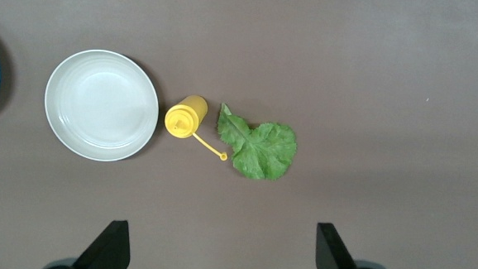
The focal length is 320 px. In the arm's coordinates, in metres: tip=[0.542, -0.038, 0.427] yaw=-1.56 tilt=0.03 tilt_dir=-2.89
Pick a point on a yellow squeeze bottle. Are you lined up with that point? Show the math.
Yellow squeeze bottle: pixel (183, 120)
Going straight down, the gripper lands at: (236, 111)
Offset right in the image ≈ -0.070 m
Offset up in the image ≈ 0.011 m (measured parallel to the ground, though from here the point appears below the landing spot)
Image right, in the arm's axes = (cos(yaw), sin(yaw)) = (cos(-1.56), sin(-1.56)) = (0.011, -1.000)
Image up, in the arm's axes = (-sin(yaw), cos(yaw)) = (1.000, 0.011)
Move = offset right * image right + offset up * image up = -0.070 * (0.011, -1.000) + 0.011 * (1.000, 0.011) = (0.010, 0.070) m
Goal = tip + move = (0.542, -0.038) + (0.010, 0.070) = (0.552, 0.032) m
Length of the move = sqrt(0.010^2 + 0.070^2) = 0.071 m
Lined up (within 0.02 m)? 0.071 >= 0.02, so no
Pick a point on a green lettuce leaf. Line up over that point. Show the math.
Green lettuce leaf: pixel (264, 149)
Going straight down, the gripper lands at: (236, 111)
Offset right in the image ≈ 0.049 m
Offset up in the image ≈ -0.068 m
Image right, in the arm's axes = (cos(yaw), sin(yaw)) = (cos(-1.56), sin(-1.56)) = (0.011, -1.000)
Image up, in the arm's axes = (-sin(yaw), cos(yaw)) = (1.000, 0.011)
Move = offset right * image right + offset up * image up = 0.049 * (0.011, -1.000) + (-0.068) * (1.000, 0.011) = (-0.067, -0.050) m
Goal = tip + move = (0.542, -0.038) + (-0.067, -0.050) = (0.475, -0.088) m
Length of the move = sqrt((-0.067)^2 + (-0.050)^2) = 0.084 m
Already lined up (within 0.02 m)? 0.084 >= 0.02, so no
